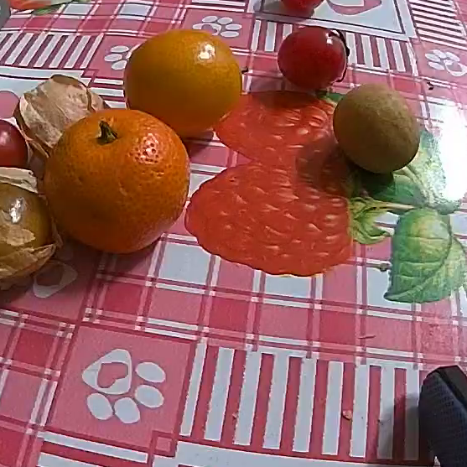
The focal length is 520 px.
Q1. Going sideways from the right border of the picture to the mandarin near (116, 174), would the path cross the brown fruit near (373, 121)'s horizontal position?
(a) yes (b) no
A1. (a) yes

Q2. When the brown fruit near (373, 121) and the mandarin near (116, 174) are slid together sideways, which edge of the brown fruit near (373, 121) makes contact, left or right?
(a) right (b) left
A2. (b) left

